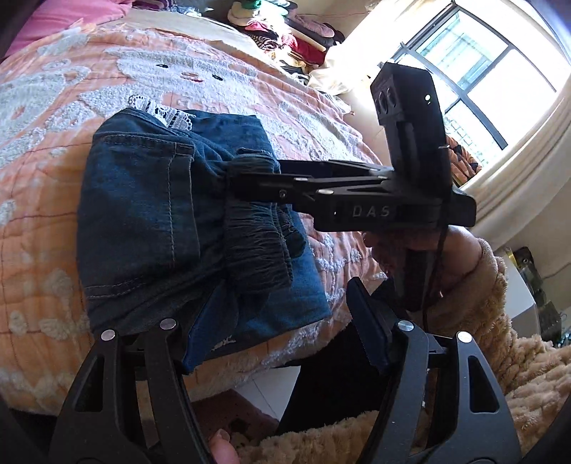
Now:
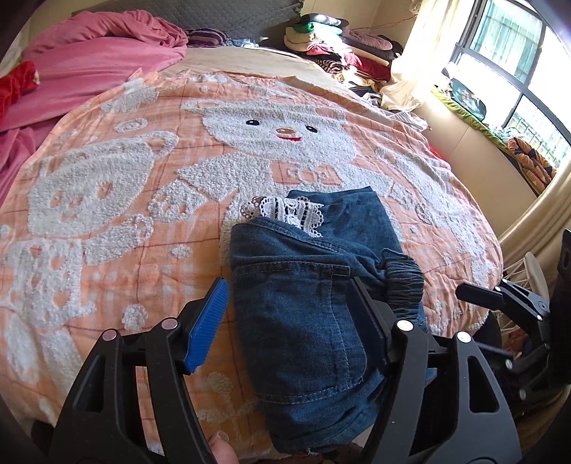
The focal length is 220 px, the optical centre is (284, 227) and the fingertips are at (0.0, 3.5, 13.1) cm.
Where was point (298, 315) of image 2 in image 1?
[128, 189]
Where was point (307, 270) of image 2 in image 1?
[148, 146]
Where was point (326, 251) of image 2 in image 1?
[176, 135]
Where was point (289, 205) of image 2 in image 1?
[161, 108]
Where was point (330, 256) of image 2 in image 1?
[176, 137]
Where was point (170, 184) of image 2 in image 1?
[69, 104]
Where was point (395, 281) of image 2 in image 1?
[238, 166]
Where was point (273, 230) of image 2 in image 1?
[134, 115]
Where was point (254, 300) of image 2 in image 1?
[91, 172]
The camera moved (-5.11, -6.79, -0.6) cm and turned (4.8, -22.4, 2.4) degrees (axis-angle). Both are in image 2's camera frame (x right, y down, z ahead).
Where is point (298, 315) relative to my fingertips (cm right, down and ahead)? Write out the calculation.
In image 1: (128, 189)
Lens distortion: too large to triangulate
Depth ≈ 13.5 cm
Right of the camera ≈ 0.9 cm
Down from the camera ≈ 5.7 cm
Offset = (right, down, depth) − fingertips = (0.9, 5.7, 13.5) − (0.0, 3.5, 13.1) = (0.9, 2.2, 0.4) cm
If I closed now, would that point be between the fingertips? no
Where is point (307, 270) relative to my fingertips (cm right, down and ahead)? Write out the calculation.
In image 1: (148, 146)
Lens distortion: too large to triangulate
Depth ≈ 15.2 cm
Right of the camera = (x − centre x) × depth ÷ focal length = (307 − 284) × 15.2 ÷ 220 = 1.6 cm
Down from the camera = (y − centre y) × depth ÷ focal length = (270 − 227) × 15.2 ÷ 220 = 3.0 cm
Offset = (right, down, depth) − fingertips = (1.6, 3.0, 15.2) − (0.0, 3.5, 13.1) = (1.6, -0.5, 2.1) cm
If I closed now, would that point be between the fingertips? no
